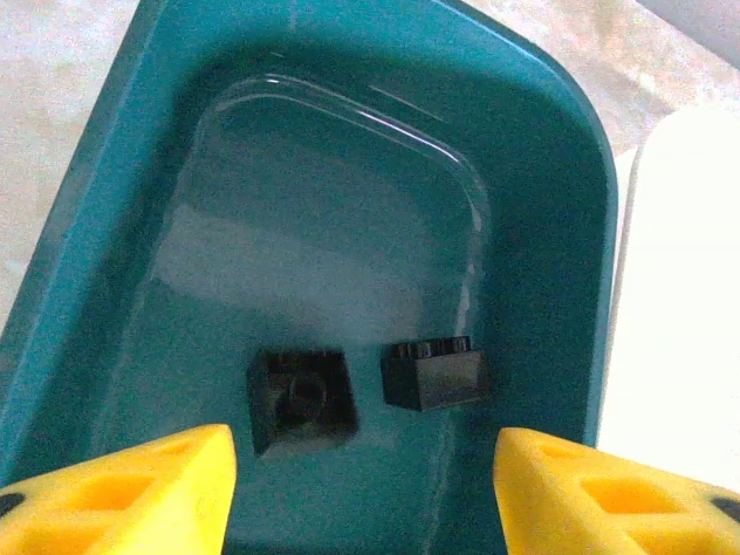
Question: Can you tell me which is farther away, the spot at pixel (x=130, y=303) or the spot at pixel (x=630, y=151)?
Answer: It's the spot at pixel (x=630, y=151).

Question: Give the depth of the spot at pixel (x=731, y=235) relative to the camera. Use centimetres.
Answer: 26.2cm or so.

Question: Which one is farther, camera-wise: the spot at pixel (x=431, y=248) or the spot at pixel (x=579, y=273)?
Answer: The spot at pixel (x=431, y=248) is further.

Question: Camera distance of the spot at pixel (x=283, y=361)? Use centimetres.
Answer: 16.2cm from the camera.

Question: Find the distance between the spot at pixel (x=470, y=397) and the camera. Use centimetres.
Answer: The camera is 17.1cm from the spot at pixel (x=470, y=397).

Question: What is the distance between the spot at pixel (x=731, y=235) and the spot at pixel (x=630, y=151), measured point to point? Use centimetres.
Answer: It's about 12.7cm.

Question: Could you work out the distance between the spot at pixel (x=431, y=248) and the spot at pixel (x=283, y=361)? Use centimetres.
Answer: That's roughly 8.6cm.

